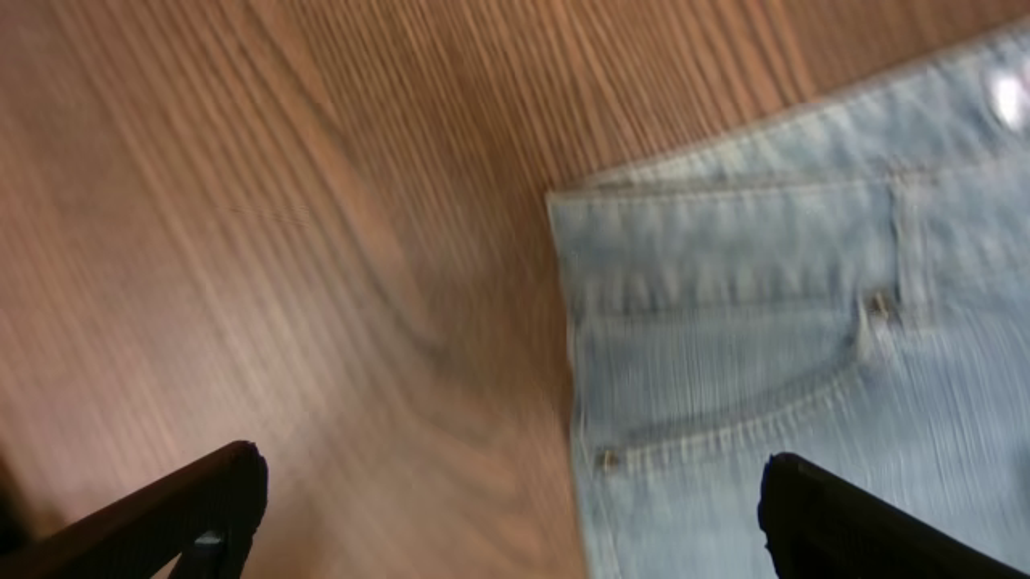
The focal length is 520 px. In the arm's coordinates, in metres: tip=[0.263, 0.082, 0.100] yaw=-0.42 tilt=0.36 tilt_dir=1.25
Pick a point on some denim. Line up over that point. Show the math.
Denim: pixel (734, 242)
Where the gripper would land: (524, 351)
Gap right in the image ~ 0.077 m
Gap up in the image ~ 0.043 m
Image right, in the arm's axes = (cos(yaw), sin(yaw)) = (cos(-0.42), sin(-0.42)) = (0.913, -0.408)
Image up, in the arm's axes = (-sin(yaw), cos(yaw)) = (0.408, 0.913)
Move = gap right * image right + gap up * image up = 0.077 * (0.913, -0.408) + 0.043 * (0.408, 0.913) = (0.088, 0.008) m
Target = tip + move = (0.263, 0.082) + (0.088, 0.008) = (0.351, 0.090) m
Length of the move = sqrt(0.088**2 + 0.008**2) = 0.088 m
Lined up to begin with (within 0.02 m)? 0.088 >= 0.02, so no
